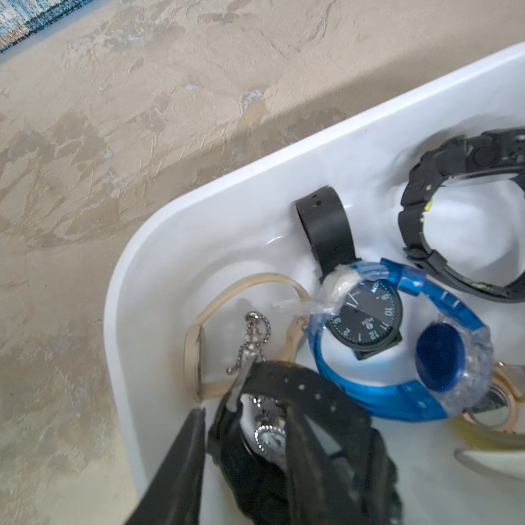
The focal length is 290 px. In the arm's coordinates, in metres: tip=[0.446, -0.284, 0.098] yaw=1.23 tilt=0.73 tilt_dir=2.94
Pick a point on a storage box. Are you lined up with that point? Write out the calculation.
Storage box: at (235, 204)
Going straight down, the gripper lands at: (255, 402)
Error right in the picture: about -0.008 m
Error up in the picture: about 0.081 m
Picture right, in the arm's axes = (cos(yaw), sin(yaw)) = (cos(1.23), sin(1.23)) = (0.334, 0.942)
Picture up, in the arm's axes = (-sin(yaw), cos(yaw)) = (-0.942, 0.334)
Move = error right * picture right + error up * picture up = -0.008 * (0.334, 0.942) + 0.081 * (-0.942, 0.334) = (-0.079, 0.020) m
New position = tip + move = (0.446, -0.284) + (-0.079, 0.020) = (0.367, -0.264) m
Distance to move = sqrt((-0.079)^2 + 0.020^2) = 0.081 m
Lined up (within 0.02 m)? 0.081 >= 0.02, so no
